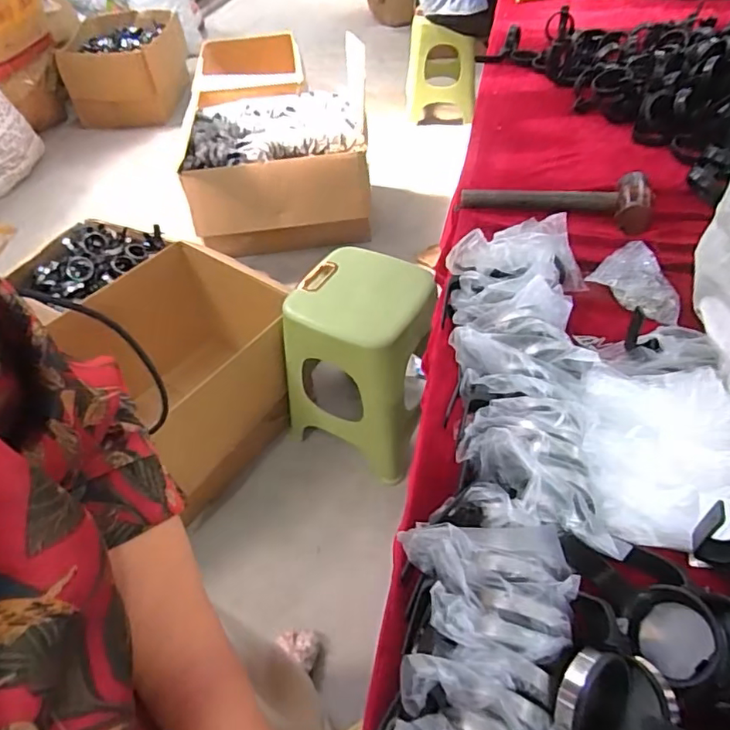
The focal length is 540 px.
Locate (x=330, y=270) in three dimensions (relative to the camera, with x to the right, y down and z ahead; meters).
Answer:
(-0.081, -0.224, 1.273)

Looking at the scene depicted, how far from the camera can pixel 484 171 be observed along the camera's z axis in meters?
1.02

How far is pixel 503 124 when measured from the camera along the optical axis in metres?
1.18

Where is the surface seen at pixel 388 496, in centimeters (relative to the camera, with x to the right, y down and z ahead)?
(5.9, 32.7, 134.6)

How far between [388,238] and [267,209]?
0.48 metres

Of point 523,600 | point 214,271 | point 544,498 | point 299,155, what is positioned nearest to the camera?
point 523,600

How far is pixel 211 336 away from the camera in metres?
1.61

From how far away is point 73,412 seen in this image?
0.25m

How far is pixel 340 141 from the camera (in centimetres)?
184.8

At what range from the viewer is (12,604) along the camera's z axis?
16.2 cm

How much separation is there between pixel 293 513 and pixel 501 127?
100.6cm

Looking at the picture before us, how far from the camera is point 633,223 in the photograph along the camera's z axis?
828 millimetres

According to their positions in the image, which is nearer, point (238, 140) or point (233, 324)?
point (233, 324)

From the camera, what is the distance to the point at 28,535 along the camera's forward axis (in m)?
0.17

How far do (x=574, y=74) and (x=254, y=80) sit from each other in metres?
1.59

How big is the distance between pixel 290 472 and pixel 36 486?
125.6cm

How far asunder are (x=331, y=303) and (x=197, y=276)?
22.08 inches

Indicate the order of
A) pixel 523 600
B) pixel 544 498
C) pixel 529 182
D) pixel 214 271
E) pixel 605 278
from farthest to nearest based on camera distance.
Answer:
pixel 214 271, pixel 529 182, pixel 605 278, pixel 544 498, pixel 523 600

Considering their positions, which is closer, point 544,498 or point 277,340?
point 544,498

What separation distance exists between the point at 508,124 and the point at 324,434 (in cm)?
86.8

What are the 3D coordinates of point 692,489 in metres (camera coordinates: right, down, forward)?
(0.311, 0.118, 0.512)

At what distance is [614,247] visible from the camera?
0.82 meters
